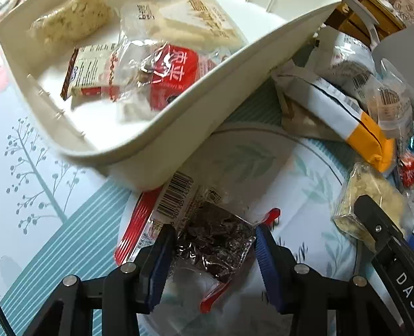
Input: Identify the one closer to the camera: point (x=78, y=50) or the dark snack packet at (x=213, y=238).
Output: dark snack packet at (x=213, y=238)
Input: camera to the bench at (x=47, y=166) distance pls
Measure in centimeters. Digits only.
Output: 13.5
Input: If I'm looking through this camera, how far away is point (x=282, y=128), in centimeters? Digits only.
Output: 15.4
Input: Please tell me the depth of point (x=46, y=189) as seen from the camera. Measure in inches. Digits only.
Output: 5.1
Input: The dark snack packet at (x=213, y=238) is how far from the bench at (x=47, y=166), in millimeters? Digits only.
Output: 147
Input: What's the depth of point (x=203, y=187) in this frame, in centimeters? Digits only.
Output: 13.1
